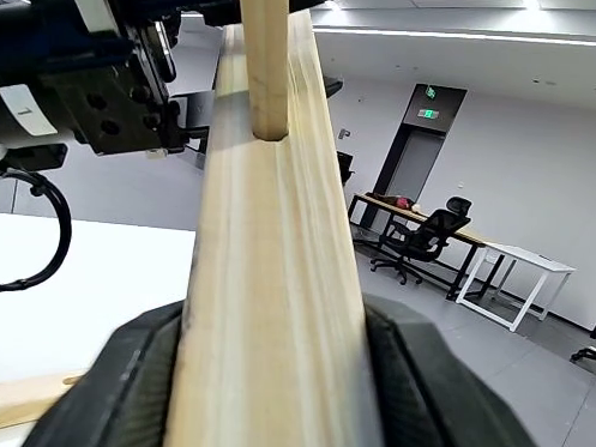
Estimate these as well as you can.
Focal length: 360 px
Okay, the wooden leg at pixel [268, 247] versus the point at [148, 131]: which one's closer to the camera? Answer in a sentence.
Comparing the wooden leg at pixel [268, 247] with the point at [148, 131], the nearer to the camera is the wooden leg at pixel [268, 247].
Estimate how far from the lens the point at [145, 331] is. Answer in a sentence.
The estimated depth of the point at [145, 331] from the camera is 2.8 in.
Who's farther from the camera here, the point at [314, 84] or the point at [104, 349]? Answer in a sentence.
Of the point at [314, 84] and the point at [104, 349], the camera is farther from the point at [314, 84].
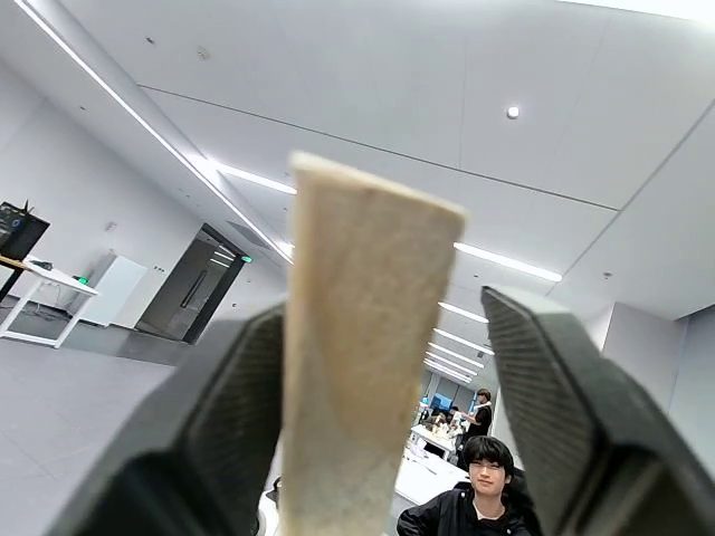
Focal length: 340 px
Okay, the point at [612, 190] versus the pale leg at pixel [364, 369]: which one's closer to the camera? Answer in a sentence.
Comparing the point at [612, 190] with the pale leg at pixel [364, 369], the nearer to the camera is the pale leg at pixel [364, 369].
Estimate how far from the lens the point at [160, 461] is. Answer in a sentence.
The estimated depth of the point at [160, 461] from the camera is 2.0 in.
Who's farther from the camera here, the point at [526, 44] or the point at [210, 400]? Answer in a sentence.
Of the point at [526, 44] and the point at [210, 400], the camera is farther from the point at [526, 44].
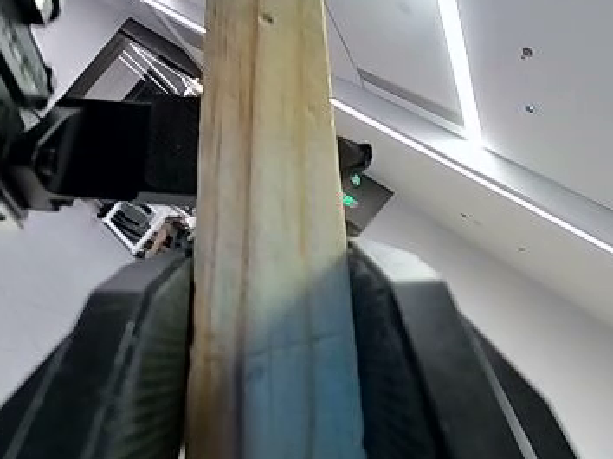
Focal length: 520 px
Okay, the point at [257, 163] versus the point at [208, 447]: which one's closer to the camera? Answer in a sentence.
Comparing the point at [257, 163] with the point at [208, 447], the nearer to the camera is the point at [208, 447].
Estimate how far from the lens the point at [286, 109] is. Answer in a sentence.
The estimated depth of the point at [286, 109] from the camera is 4.3 in.
Who's farther from the camera here, the point at [118, 298] or the point at [272, 201]? Answer in a sentence.
Of the point at [118, 298] and the point at [272, 201], the camera is farther from the point at [272, 201].
